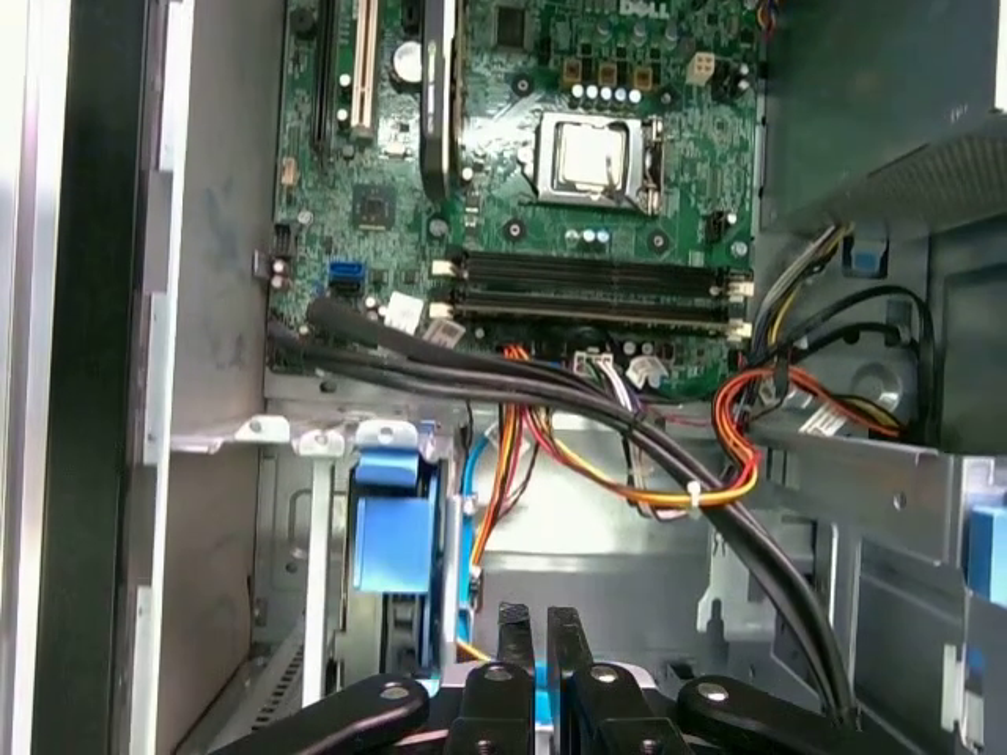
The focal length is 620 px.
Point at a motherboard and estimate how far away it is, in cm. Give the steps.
Location: (509, 172)
Opposite edges: (277, 179), (753, 201)
Size in pixels = √((753 - 277)² + (201 - 179)²) = 477 px
Physical size ≈ 24.3 cm
Distance = focal length × physical size / size in pixels = 620 × 24.3 / 477 = 31.6 cm
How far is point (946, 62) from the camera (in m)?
0.206
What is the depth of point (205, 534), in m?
0.251
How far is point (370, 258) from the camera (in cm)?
31.1
